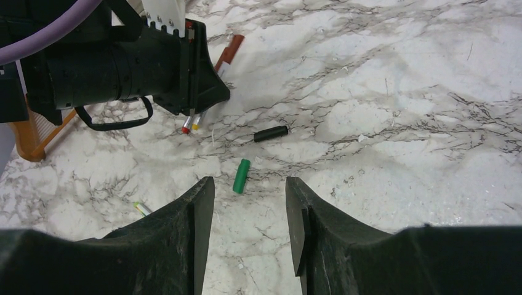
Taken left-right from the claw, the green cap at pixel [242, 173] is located 17 mm left.
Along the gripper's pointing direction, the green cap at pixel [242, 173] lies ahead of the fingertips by 102 mm.
